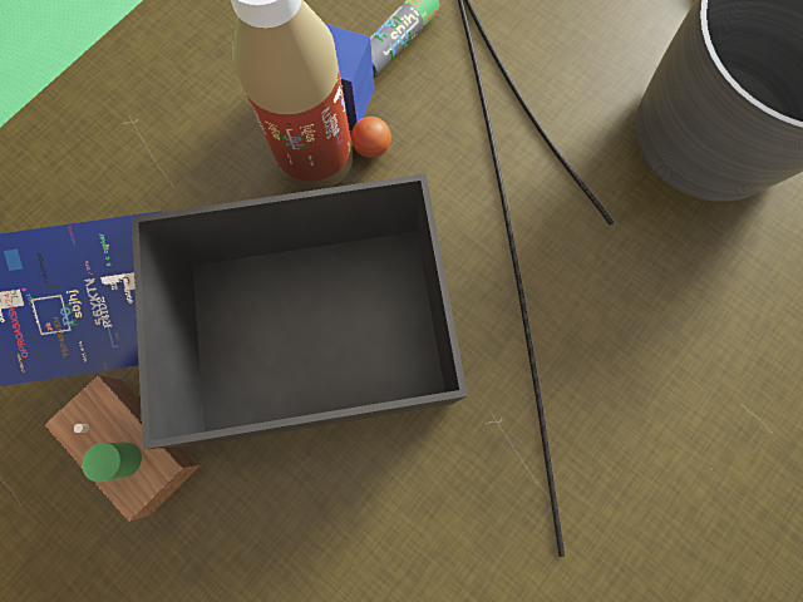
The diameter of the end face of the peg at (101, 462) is 0.019 m.
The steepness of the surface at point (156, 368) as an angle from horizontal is 90°.
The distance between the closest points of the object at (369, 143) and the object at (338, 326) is 0.050 m.
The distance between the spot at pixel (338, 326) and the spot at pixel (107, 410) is 0.138 m.
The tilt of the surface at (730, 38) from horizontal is 84°.
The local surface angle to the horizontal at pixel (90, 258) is 25°.
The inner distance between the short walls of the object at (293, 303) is 0.146 m.
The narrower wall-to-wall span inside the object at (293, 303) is 0.110 m.
